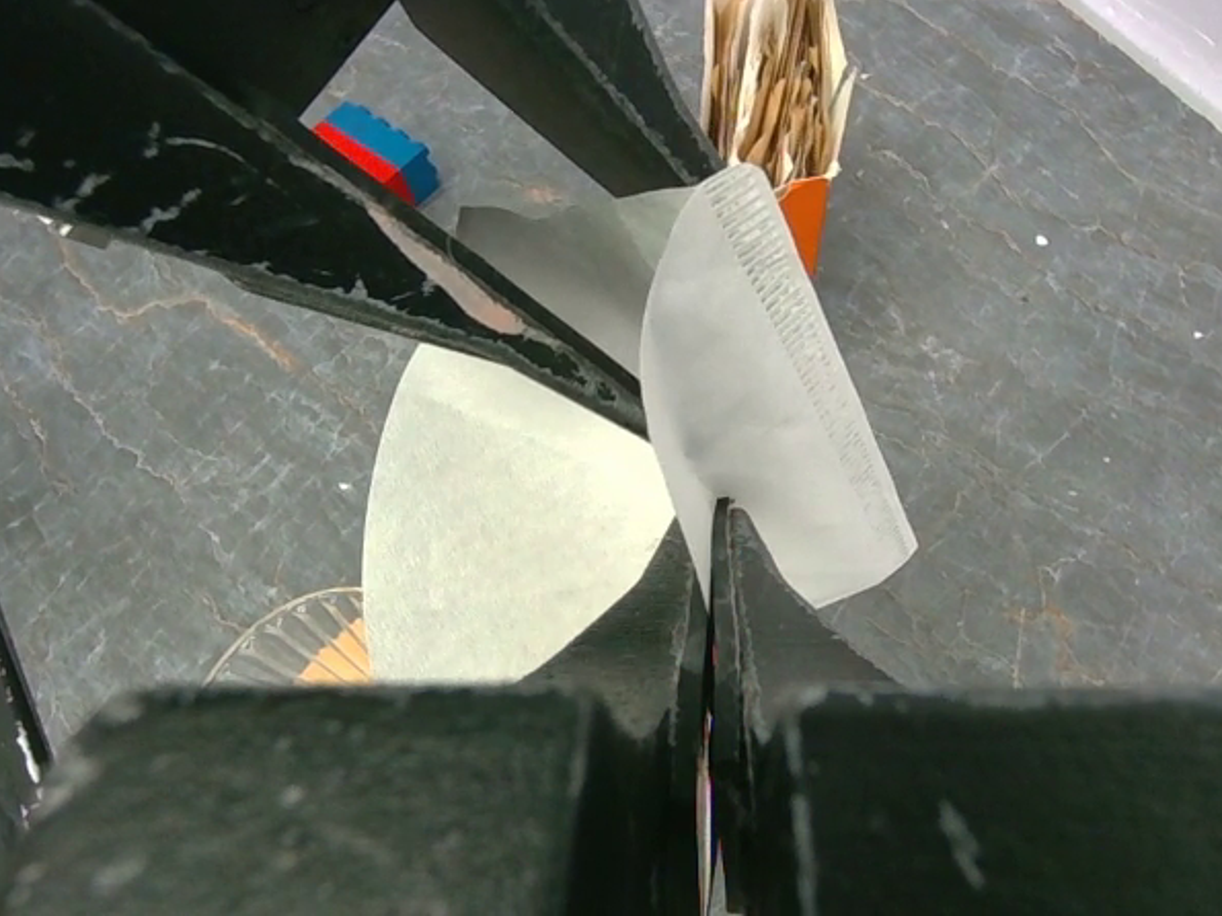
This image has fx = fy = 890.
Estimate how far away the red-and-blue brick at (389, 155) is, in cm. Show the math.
Actual size ≈ 7.1 cm
Edge pixels: (331, 112), (436, 189)
Size in the image = √((436 - 331)² + (189 - 112)²) = 130 px
Distance from the camera = focal length × actual size / size in the image = 890 × 7.1 / 130 = 48.6 cm
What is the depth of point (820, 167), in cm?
36.9
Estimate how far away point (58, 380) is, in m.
0.468
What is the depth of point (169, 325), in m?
0.483
